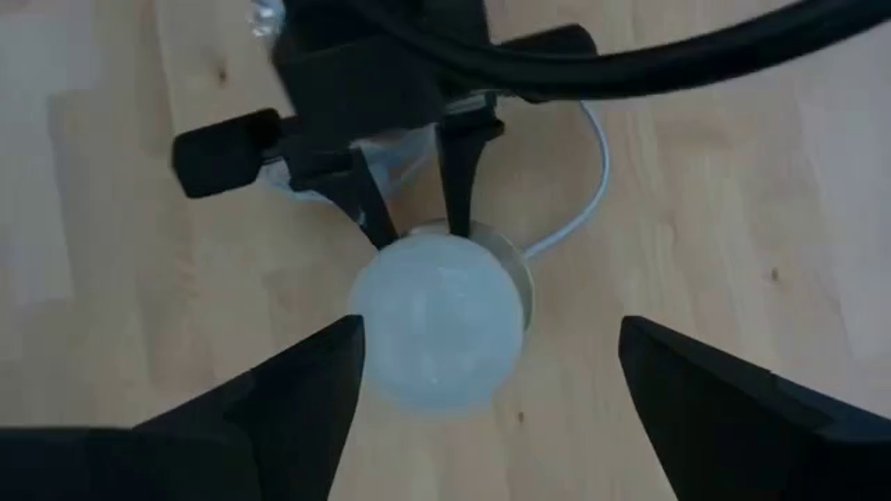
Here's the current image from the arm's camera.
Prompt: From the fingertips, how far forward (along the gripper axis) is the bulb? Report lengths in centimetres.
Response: 4.4 centimetres

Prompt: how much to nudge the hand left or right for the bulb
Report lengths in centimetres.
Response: left by 1.3 centimetres

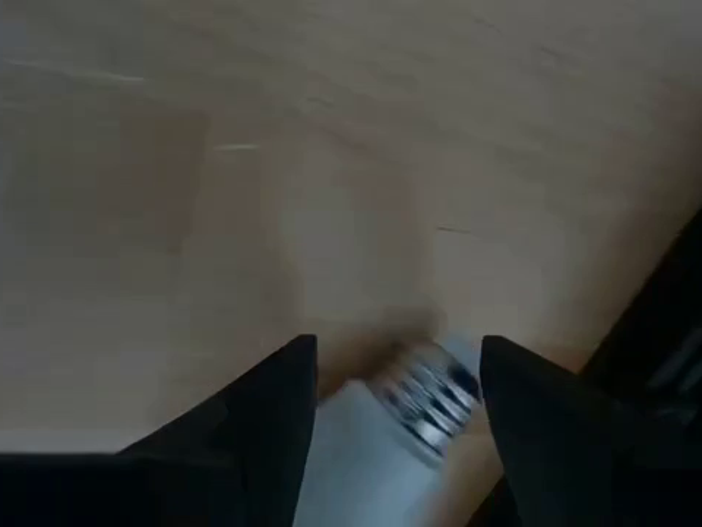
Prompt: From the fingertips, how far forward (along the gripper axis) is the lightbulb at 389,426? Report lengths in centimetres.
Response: 1.1 centimetres

